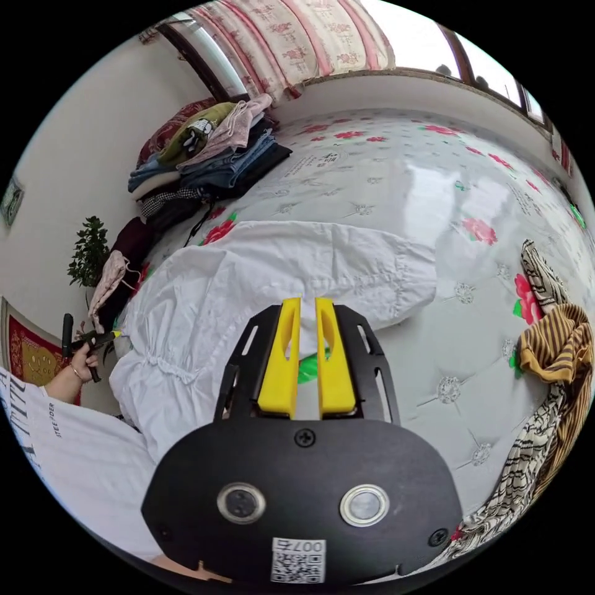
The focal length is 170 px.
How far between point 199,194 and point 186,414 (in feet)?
3.633

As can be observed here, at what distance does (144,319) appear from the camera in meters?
0.520

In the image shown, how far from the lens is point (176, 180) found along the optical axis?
0.706m

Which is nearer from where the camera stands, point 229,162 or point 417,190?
point 417,190

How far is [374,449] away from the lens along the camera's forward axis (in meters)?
0.039

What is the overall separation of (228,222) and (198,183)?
400 mm

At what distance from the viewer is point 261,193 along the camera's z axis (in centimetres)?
67.7

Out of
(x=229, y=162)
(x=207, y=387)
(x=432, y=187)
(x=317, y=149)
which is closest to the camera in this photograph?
(x=207, y=387)

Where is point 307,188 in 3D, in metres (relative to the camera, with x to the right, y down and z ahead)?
(0.030, -0.436, 0.572)

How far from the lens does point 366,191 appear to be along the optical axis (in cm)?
46.1

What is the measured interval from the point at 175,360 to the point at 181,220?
1.006 metres

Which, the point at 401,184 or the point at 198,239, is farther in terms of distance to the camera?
the point at 198,239

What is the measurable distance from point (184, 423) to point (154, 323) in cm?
39.0

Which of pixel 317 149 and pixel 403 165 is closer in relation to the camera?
pixel 403 165

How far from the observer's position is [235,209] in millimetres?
686

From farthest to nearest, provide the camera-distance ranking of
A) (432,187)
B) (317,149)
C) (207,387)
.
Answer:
(317,149), (432,187), (207,387)

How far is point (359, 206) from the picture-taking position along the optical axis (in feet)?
1.436

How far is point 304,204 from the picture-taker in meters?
0.521

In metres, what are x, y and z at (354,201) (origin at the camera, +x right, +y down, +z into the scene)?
(0.165, -0.306, 0.454)

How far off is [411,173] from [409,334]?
591mm

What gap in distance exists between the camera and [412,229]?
0.350 metres

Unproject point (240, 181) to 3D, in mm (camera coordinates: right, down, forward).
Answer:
(-285, -594, 699)

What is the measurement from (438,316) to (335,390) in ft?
1.006
